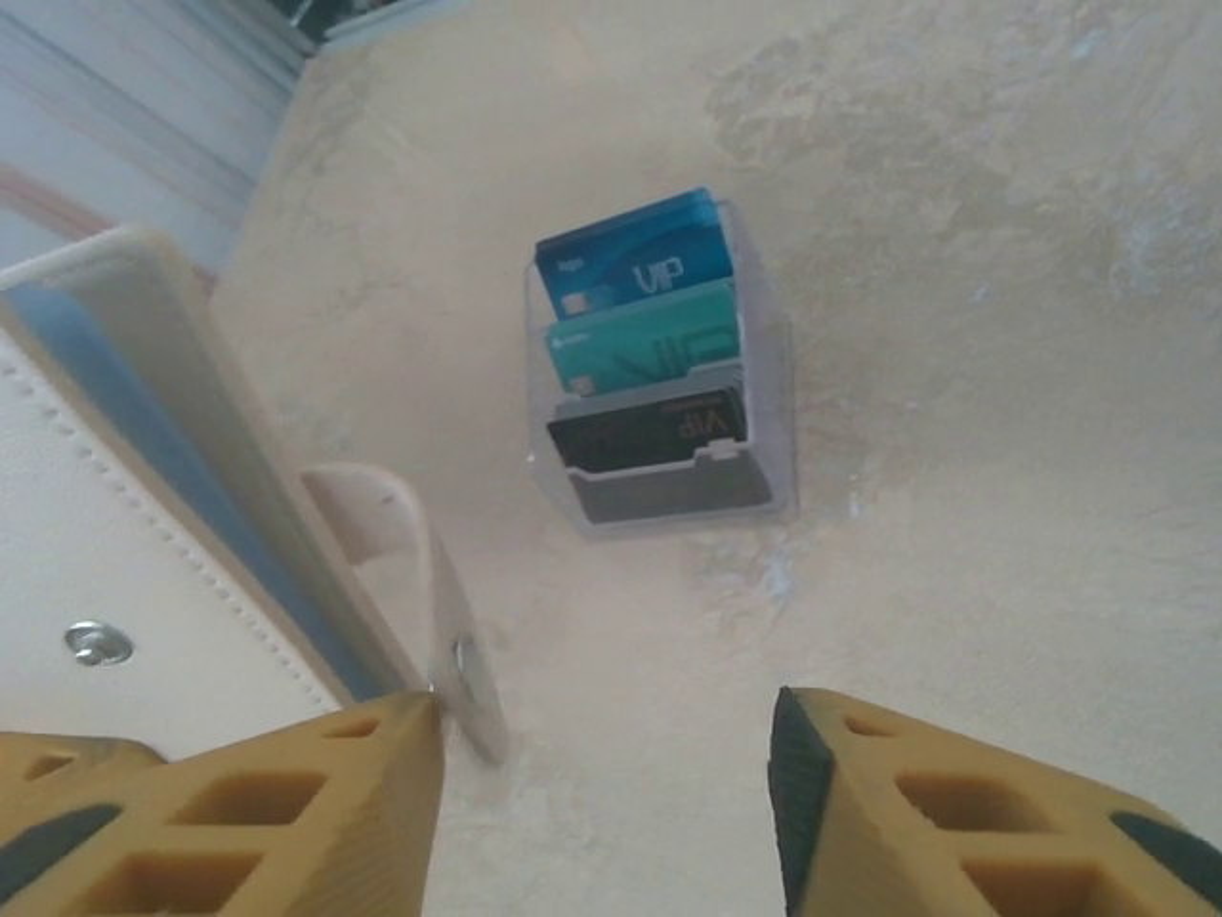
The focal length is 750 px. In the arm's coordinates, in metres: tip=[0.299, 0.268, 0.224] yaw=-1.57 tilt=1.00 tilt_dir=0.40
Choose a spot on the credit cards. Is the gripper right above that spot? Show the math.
Credit cards: pixel (640, 316)
Where the gripper would land: (924, 766)
Offset right in the picture ≈ -0.074 m
Offset up in the picture ≈ 0.173 m
Picture right, in the arm's axes = (cos(yaw), sin(yaw)) = (cos(-1.57), sin(-1.57)) = (0.001, -1.000)
Picture up, in the arm's axes = (-sin(yaw), cos(yaw)) = (1.000, 0.001)
Move = offset right × picture right + offset up × picture up = -0.074 × (0.001, -1.000) + 0.173 × (1.000, 0.001) = (0.173, 0.074) m
New position = tip + move = (0.299, 0.268) + (0.173, 0.074) = (0.472, 0.342) m
Distance to move = √(0.173² + 0.074²) = 0.188 m
Lined up (within 0.02 m)? 0.188 ≥ 0.02, so no
